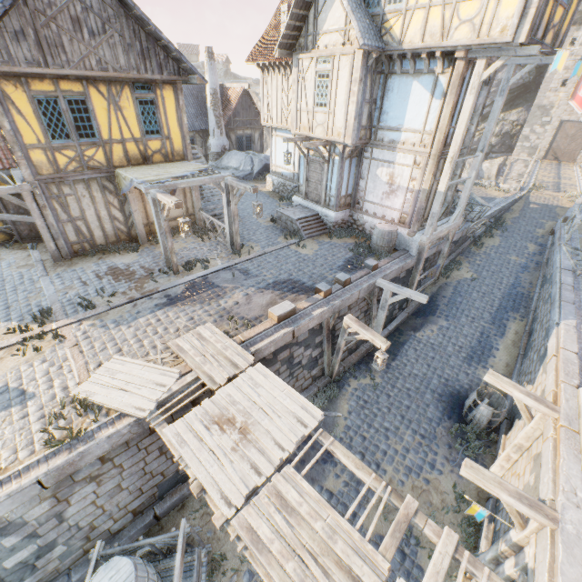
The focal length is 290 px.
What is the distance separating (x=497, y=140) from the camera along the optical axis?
119 feet

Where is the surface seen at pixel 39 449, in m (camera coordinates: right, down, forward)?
(-4.71, 2.97, 5.45)

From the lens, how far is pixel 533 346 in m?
10.6

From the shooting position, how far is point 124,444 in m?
6.20

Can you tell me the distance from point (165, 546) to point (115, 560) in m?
0.98

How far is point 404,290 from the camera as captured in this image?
10.1 m

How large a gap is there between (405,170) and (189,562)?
1366 centimetres

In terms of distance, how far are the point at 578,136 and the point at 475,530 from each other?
4252 cm

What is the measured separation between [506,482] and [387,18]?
1332 centimetres

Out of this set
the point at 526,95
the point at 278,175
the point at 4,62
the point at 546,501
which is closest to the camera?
the point at 546,501

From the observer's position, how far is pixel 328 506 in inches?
181

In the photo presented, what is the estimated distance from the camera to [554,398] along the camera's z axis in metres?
6.73

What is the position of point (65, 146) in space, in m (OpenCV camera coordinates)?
(-7.66, -4.91, 9.91)

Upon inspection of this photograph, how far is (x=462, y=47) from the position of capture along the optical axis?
8.69m

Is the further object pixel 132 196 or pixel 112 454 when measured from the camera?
pixel 132 196

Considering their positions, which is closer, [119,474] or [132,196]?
[119,474]

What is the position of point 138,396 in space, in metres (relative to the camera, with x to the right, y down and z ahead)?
(-3.26, 2.27, 6.23)

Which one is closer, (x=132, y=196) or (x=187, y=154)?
(x=132, y=196)

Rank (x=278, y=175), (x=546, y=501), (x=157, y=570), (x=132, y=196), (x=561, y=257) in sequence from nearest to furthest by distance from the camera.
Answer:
1. (x=546, y=501)
2. (x=157, y=570)
3. (x=132, y=196)
4. (x=561, y=257)
5. (x=278, y=175)

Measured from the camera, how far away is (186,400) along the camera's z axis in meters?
6.17

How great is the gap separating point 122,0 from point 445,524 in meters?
17.4

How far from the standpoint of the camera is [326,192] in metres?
14.0

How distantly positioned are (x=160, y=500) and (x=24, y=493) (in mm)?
3212
